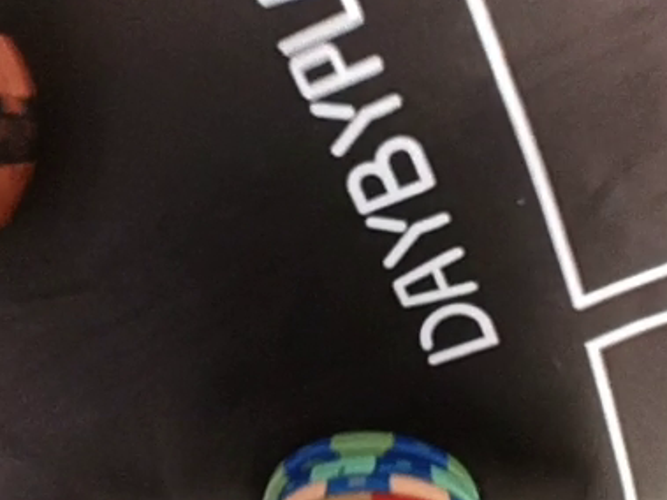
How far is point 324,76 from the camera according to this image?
2.95 inches

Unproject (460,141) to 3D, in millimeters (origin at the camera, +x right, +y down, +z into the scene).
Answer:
(16, -14, 76)

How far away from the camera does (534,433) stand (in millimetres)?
93

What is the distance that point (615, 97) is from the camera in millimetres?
71

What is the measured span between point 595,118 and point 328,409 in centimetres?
6.0

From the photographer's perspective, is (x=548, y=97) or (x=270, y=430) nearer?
(x=548, y=97)

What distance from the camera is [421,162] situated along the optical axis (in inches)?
3.07

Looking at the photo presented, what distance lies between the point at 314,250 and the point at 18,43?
0.054 meters

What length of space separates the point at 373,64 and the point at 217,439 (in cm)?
6.7

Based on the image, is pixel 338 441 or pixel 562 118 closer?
pixel 562 118

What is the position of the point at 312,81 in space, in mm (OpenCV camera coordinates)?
(-3, -22, 75)

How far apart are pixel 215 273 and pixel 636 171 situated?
62mm

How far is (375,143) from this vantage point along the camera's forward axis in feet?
0.255

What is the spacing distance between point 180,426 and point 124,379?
1.3cm

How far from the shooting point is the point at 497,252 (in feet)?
0.267

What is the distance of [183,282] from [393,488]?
4.5 cm

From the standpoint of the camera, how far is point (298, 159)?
80 mm

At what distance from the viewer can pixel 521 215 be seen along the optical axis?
0.079 m

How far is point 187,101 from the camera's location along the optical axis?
0.078 metres

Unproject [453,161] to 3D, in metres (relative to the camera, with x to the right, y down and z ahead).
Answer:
(0.016, -0.012, 0.077)
